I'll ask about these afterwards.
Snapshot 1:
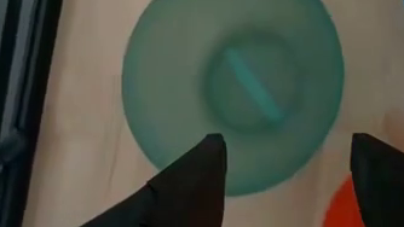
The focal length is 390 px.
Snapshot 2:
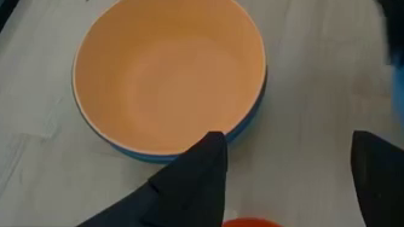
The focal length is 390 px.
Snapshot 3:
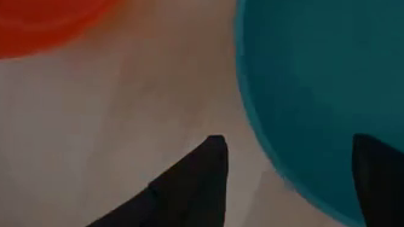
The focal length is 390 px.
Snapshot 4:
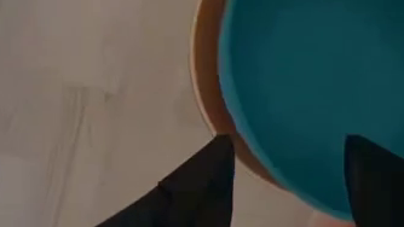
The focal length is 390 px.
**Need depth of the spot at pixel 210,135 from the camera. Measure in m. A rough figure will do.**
0.31 metres.

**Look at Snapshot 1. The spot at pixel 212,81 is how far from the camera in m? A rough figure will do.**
0.35 metres.

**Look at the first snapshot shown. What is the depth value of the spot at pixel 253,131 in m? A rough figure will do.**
0.33 metres.

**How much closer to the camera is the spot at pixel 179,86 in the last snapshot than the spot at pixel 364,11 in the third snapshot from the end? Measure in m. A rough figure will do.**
0.12 metres.

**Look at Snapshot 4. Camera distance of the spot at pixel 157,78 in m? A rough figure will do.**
0.31 metres.

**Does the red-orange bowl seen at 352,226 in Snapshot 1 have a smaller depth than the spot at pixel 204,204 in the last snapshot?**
Nope.

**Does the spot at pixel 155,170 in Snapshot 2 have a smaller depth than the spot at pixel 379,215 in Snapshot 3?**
Nope.

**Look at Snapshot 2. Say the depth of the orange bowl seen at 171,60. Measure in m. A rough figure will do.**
0.40 metres.

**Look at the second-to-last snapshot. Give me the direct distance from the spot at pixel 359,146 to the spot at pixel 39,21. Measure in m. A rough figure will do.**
0.16 metres.

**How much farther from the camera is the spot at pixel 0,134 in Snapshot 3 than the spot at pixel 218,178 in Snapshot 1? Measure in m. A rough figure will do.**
0.12 metres.

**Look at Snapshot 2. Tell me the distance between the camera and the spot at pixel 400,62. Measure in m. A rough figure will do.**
0.31 metres.

